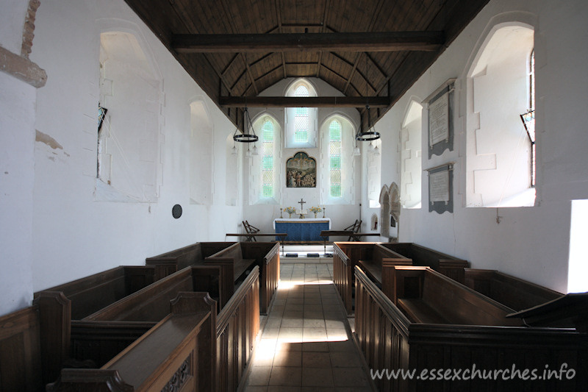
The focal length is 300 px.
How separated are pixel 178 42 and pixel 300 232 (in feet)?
21.9

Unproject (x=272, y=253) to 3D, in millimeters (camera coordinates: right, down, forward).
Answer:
(-331, 876, 4508)

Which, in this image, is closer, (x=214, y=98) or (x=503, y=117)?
(x=503, y=117)

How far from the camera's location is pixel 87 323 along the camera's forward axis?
5.20 feet

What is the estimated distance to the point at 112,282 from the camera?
2838mm

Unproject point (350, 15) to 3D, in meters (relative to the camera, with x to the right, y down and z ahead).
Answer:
(1.12, -3.55, 5.80)

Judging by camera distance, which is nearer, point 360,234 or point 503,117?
point 503,117

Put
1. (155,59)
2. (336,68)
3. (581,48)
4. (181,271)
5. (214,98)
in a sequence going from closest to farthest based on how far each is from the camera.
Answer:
(581,48)
(181,271)
(155,59)
(214,98)
(336,68)

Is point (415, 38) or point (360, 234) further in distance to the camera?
point (360, 234)

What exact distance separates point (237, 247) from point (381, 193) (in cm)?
419

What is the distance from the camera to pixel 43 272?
2133 millimetres

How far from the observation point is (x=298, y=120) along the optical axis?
10984 millimetres

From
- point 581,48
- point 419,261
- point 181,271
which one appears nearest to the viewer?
point 581,48

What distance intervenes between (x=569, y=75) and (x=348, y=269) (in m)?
2.80

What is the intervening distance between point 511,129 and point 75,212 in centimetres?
439

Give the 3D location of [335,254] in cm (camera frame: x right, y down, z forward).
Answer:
(73, 104, 520)

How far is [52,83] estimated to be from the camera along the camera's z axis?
2.20 m

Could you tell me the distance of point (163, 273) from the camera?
134 inches

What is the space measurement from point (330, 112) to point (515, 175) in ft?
26.0

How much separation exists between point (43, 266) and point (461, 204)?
13.6 feet

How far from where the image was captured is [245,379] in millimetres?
2316

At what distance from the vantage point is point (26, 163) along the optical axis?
1.51 metres

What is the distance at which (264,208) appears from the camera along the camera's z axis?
10.6m
